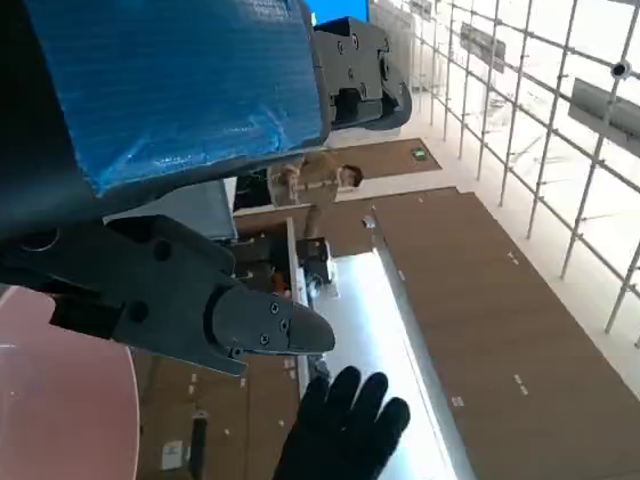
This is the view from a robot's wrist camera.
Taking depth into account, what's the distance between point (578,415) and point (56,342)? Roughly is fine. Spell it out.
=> two hundred twenty-six centimetres
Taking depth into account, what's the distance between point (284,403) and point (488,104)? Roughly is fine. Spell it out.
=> three hundred thirty-six centimetres
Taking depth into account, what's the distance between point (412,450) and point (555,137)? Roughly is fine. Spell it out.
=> two hundred sixty-four centimetres
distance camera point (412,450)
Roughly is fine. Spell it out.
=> two hundred twelve centimetres
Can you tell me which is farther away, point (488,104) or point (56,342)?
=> point (488,104)
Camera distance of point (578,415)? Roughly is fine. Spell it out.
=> one hundred ninety-five centimetres
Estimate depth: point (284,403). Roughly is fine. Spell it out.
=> two hundred seventeen centimetres
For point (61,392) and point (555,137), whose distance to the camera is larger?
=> point (555,137)
